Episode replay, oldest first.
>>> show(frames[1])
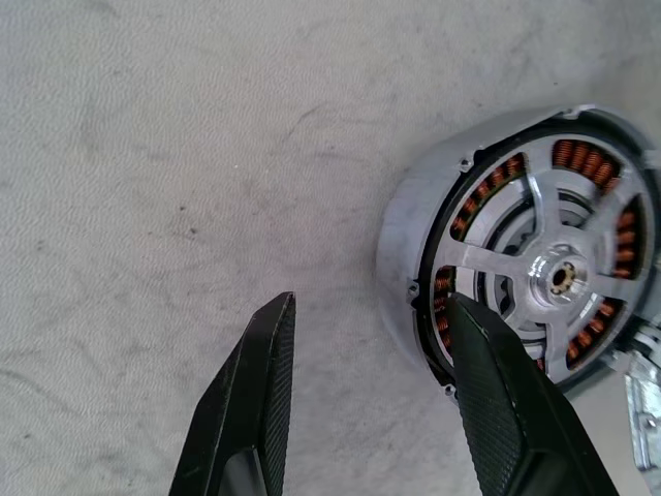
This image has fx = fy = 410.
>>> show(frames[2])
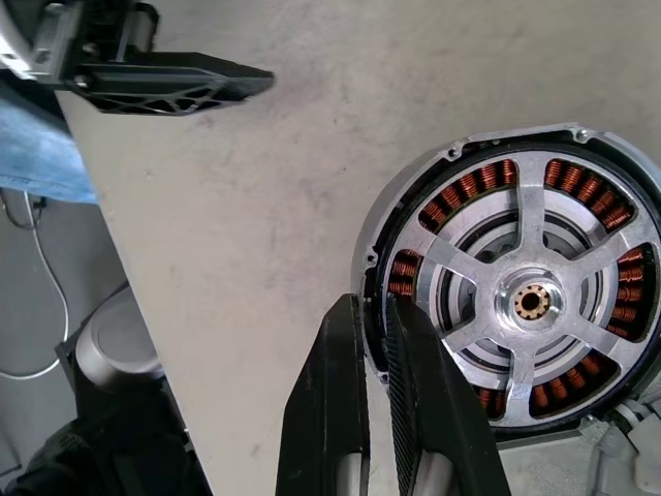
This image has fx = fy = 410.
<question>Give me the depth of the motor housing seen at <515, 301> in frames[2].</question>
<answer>0.094 m.</answer>
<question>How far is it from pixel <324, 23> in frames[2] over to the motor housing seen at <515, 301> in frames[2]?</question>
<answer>0.161 m.</answer>
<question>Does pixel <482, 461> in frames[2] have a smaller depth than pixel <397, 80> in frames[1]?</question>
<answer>Yes.</answer>
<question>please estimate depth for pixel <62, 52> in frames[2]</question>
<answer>0.150 m.</answer>
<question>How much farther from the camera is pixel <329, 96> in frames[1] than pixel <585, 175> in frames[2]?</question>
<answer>0.027 m.</answer>
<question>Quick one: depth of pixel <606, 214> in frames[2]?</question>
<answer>0.096 m.</answer>
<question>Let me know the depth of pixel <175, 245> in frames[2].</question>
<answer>0.210 m.</answer>
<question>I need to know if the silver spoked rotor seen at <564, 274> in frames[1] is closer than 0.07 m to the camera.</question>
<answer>No.</answer>
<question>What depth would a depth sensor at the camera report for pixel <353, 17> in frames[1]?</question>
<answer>0.119 m.</answer>
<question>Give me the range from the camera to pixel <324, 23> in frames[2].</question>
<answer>0.192 m.</answer>
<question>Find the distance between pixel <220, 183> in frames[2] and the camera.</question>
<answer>0.203 m.</answer>
